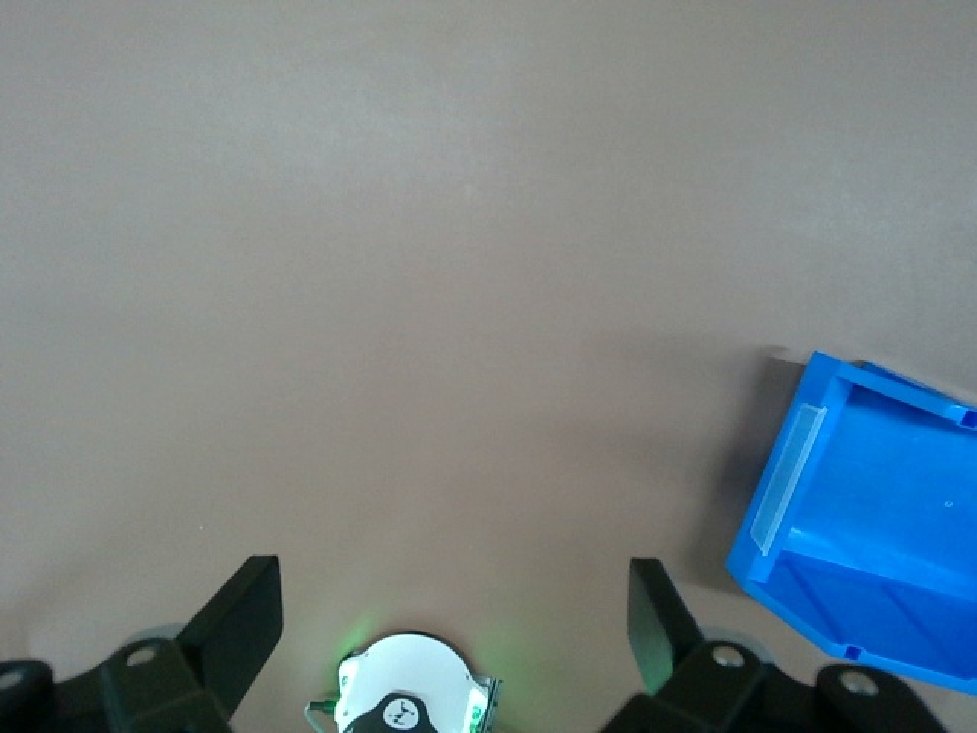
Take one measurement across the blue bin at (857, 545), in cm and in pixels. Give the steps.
Actual size ≈ 24.3 cm
Edge pixels: (839, 655), (946, 396)
Apparent size = sqrt((946 - 839)^2 + (655 - 396)^2) = 280 px
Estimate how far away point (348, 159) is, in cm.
60.0
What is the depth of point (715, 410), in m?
0.619
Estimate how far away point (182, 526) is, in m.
0.724
